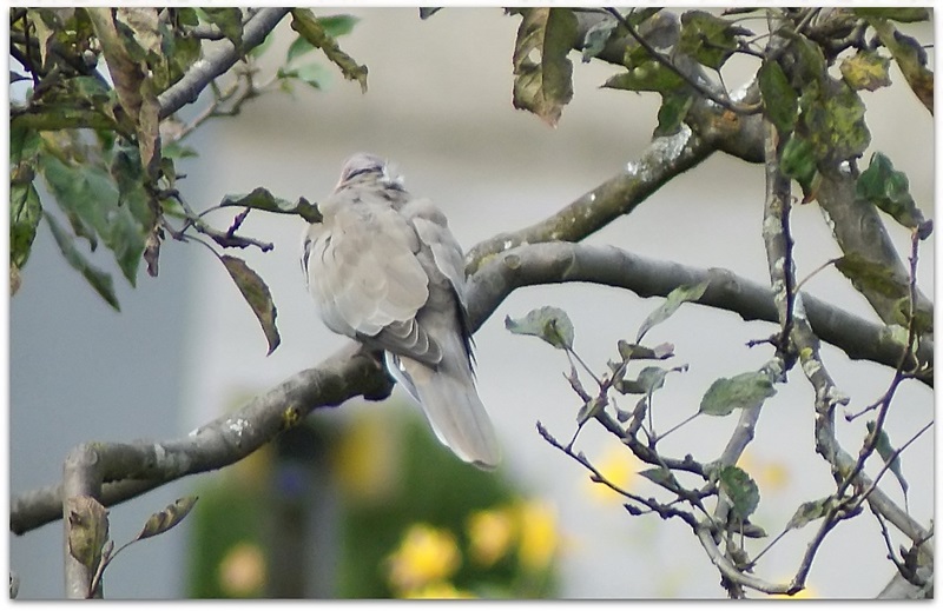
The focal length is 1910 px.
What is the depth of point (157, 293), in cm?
222.7
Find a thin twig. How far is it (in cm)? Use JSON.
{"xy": [681, 73], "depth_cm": 142.0}
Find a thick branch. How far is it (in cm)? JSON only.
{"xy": [371, 377], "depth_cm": 174.2}
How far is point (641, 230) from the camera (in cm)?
208.1
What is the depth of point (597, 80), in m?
1.939
